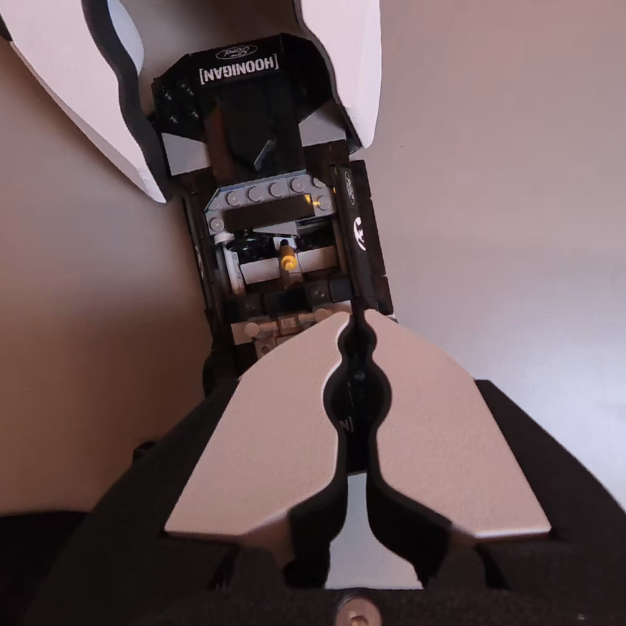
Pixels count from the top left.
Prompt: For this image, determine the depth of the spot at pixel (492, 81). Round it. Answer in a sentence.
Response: The camera is 17 cm from the spot at pixel (492, 81).

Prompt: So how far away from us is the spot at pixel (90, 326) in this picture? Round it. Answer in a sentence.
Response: The spot at pixel (90, 326) sits about 19 cm away.

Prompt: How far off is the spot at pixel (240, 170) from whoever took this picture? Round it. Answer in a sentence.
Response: The spot at pixel (240, 170) sits about 15 cm away.

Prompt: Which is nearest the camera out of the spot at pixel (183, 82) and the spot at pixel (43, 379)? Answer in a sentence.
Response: It looks like the spot at pixel (183, 82) is nearer.

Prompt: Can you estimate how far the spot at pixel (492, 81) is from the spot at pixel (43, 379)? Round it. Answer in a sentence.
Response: I'd say 23 cm.

